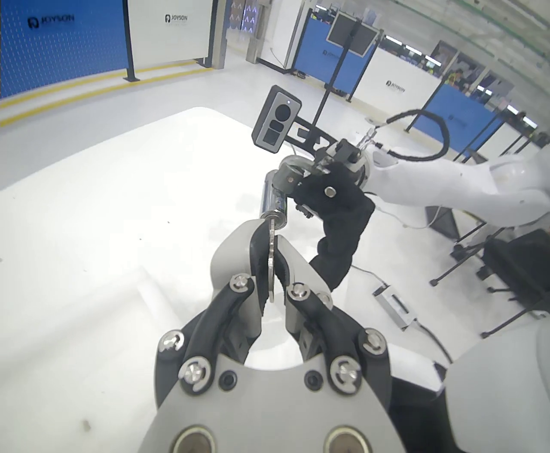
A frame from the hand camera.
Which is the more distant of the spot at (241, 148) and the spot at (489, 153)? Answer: The spot at (489, 153)
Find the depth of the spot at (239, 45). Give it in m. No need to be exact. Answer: 3.5 meters
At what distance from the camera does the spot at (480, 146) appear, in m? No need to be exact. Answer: 3.0 meters
